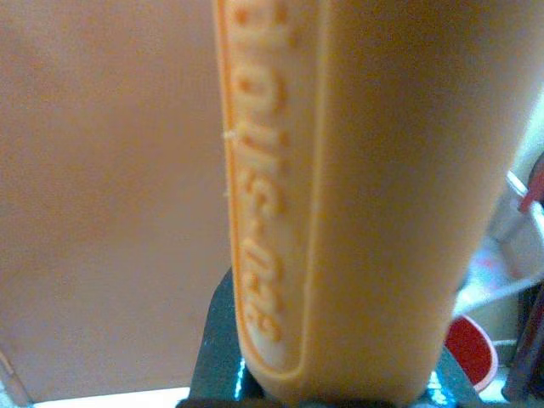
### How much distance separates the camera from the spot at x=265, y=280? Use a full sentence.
Measured from the camera, the spot at x=265, y=280 is 2.5 inches away.

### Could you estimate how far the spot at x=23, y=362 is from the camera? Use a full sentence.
Looking through the camera, the spot at x=23, y=362 is about 33.8 inches away.

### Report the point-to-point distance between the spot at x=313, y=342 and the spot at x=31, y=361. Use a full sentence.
The distance separating the spot at x=313, y=342 and the spot at x=31, y=361 is roughly 42.5 inches.

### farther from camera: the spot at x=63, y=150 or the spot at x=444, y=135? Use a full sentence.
Given the spot at x=63, y=150 and the spot at x=444, y=135, the farther one from the lens is the spot at x=63, y=150.

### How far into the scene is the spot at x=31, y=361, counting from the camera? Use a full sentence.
From the viewpoint of this photo, the spot at x=31, y=361 is 33.8 inches away.

